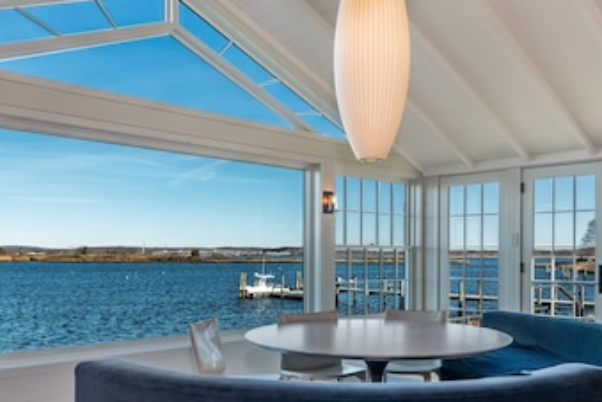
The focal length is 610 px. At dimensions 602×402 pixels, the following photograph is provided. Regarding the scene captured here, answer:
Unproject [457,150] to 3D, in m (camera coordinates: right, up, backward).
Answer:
(1.68, 0.53, -6.49)

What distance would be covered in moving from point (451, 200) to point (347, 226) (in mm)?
1427

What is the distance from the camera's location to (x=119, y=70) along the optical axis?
5.19 m

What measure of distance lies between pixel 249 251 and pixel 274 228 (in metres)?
0.39

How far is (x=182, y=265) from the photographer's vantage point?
7.52 m

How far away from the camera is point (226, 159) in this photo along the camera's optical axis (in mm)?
5526

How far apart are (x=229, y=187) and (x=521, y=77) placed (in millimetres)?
3565

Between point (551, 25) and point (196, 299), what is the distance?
20.2 feet

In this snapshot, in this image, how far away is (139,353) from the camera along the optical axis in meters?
4.81

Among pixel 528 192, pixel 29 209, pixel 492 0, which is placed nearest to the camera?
pixel 492 0

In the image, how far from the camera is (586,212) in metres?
5.92

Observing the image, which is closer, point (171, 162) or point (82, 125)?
point (82, 125)

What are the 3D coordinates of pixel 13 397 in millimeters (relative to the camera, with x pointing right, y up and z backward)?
(-1955, -1345, -4134)

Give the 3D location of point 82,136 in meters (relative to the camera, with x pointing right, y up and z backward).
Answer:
(-1.63, 0.47, -4.75)

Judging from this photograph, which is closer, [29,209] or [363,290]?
[29,209]

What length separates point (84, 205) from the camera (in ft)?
20.1

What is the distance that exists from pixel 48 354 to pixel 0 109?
175cm

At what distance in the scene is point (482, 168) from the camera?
263 inches

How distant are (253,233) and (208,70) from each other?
2.01 meters

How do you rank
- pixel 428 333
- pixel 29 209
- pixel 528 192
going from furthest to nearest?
1. pixel 528 192
2. pixel 29 209
3. pixel 428 333

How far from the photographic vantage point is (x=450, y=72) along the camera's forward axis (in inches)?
207

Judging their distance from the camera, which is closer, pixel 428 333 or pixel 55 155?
pixel 428 333

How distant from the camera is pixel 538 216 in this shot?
6294 mm
